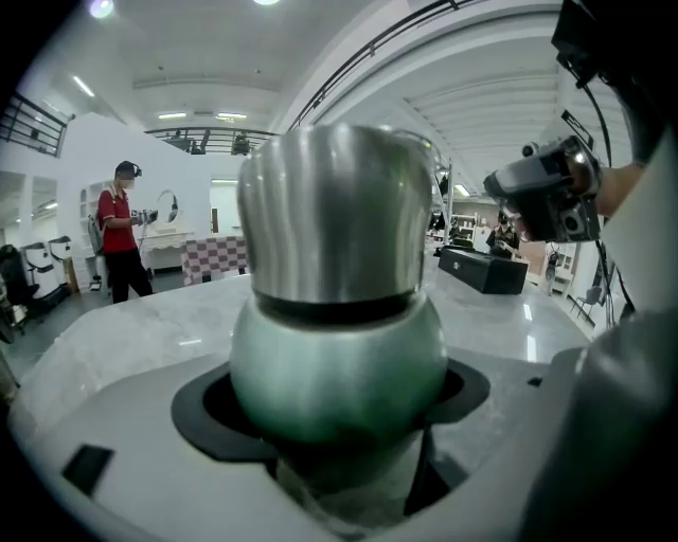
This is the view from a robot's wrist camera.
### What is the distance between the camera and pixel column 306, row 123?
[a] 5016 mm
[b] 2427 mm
b

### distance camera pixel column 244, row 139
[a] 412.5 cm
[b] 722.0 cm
a

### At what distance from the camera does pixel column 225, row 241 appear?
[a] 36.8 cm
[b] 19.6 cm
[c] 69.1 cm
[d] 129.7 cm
d

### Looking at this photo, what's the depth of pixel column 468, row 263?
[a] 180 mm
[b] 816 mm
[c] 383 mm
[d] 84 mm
c

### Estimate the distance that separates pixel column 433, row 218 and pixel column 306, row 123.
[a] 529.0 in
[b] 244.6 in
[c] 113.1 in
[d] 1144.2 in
c

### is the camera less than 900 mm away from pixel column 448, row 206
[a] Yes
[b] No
b

